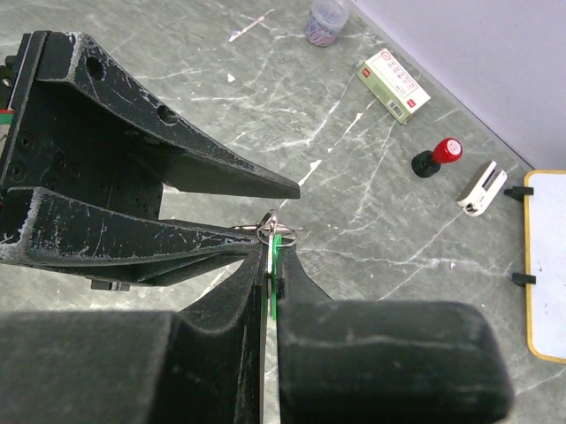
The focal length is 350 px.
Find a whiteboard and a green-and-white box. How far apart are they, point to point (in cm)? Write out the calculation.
Whiteboard: at (545, 208), depth ≈ 55.7 cm
Green-and-white box: at (384, 75), depth ≈ 54.4 cm
Offset in the image plane ≈ 33.7 cm
Depth offset = 55.7 − 54.4 = 1.3 cm
Straight-line distance = √(offset in the image plane² + depth offset²) = √(33.7² + 1.3²) = 33.7 cm
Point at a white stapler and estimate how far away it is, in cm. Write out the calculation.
Location: (484, 185)
Edge pixels: (471, 180), (494, 197)
Span in pixels = √((494 − 471)² + (197 − 180)²) = 29 px
Actual span ≈ 4.3 cm
Distance from the camera = focal length × actual span ÷ span in pixels = 350 × 4.3 ÷ 29 = 51.9 cm
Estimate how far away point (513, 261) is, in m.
0.566
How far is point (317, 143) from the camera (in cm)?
52.3
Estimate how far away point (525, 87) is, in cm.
56.1
